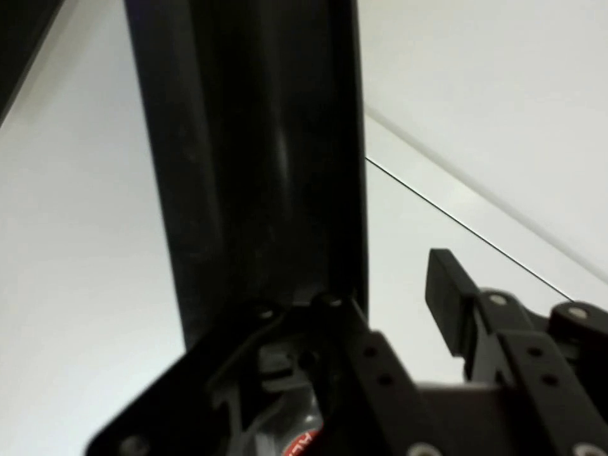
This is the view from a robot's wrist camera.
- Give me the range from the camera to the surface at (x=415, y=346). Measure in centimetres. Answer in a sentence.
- Its depth is about 70.2 centimeters.
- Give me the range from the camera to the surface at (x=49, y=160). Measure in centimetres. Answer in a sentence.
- Its depth is about 63.5 centimeters.
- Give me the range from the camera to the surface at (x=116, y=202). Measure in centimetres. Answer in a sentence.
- Its depth is about 65.1 centimeters.
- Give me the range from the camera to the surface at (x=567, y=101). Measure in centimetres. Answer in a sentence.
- Its depth is about 61.7 centimeters.
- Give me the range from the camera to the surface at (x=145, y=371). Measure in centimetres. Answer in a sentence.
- Its depth is about 70.1 centimeters.
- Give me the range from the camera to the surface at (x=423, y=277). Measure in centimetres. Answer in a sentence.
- Its depth is about 67.7 centimeters.
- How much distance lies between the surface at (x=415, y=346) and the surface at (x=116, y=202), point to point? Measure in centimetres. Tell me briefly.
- Somewhere around 48.4 centimeters.
